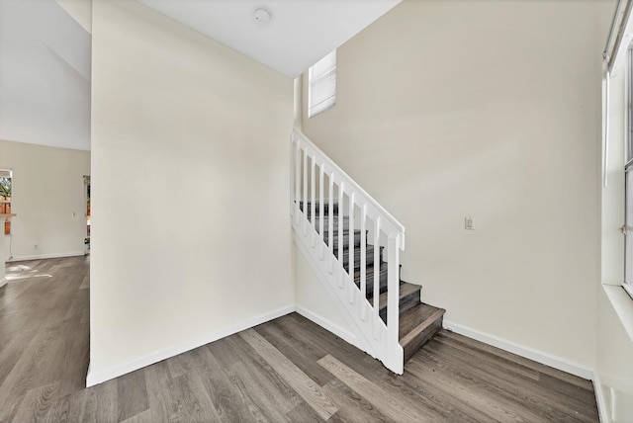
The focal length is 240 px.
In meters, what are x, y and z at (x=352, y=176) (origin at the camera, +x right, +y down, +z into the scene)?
(0.50, -0.48, 3.29)

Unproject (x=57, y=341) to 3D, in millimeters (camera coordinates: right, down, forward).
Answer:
(-2324, 1169, 2152)

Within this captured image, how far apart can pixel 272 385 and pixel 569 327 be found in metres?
2.23

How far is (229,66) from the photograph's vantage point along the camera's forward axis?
230 cm

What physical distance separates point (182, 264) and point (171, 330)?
21.3 inches

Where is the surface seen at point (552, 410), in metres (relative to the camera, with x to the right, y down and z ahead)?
(1.42, 1.20, 1.45)

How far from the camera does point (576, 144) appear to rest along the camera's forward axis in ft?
5.82

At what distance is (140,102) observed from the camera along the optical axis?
5.99 feet

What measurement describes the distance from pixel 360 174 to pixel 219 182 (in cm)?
180

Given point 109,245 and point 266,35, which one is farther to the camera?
point 266,35

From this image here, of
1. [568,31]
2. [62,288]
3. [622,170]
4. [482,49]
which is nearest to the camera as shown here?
[622,170]

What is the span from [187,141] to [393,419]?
8.08 ft

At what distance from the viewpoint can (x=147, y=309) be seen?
1868 millimetres

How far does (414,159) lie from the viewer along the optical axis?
8.65ft

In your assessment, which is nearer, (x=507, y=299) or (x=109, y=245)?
(x=109, y=245)

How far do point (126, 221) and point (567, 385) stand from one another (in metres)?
3.33

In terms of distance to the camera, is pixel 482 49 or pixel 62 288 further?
pixel 62 288

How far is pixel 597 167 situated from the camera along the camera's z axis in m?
1.69

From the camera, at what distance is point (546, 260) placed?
1.89 metres

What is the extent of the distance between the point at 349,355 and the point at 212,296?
1322 millimetres

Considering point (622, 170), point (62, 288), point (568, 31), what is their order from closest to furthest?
point (622, 170) → point (568, 31) → point (62, 288)

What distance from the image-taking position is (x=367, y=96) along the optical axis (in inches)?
125

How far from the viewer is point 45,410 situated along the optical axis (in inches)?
56.0
